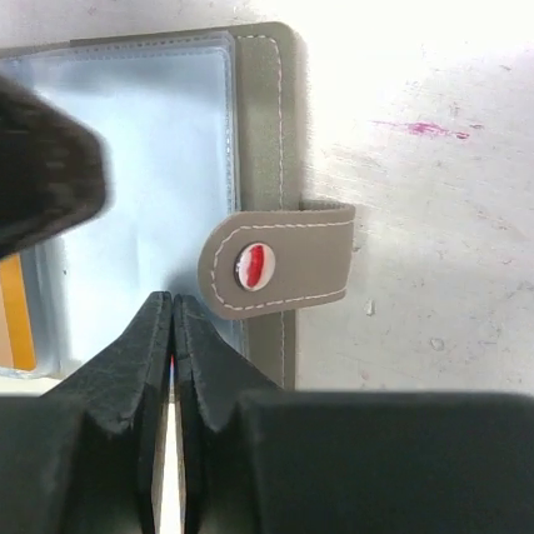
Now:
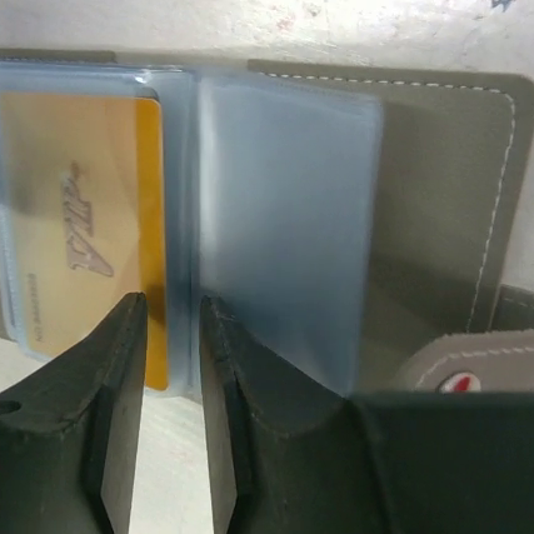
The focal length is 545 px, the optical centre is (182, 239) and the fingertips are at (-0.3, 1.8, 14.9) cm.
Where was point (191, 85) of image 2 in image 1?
[29, 71]
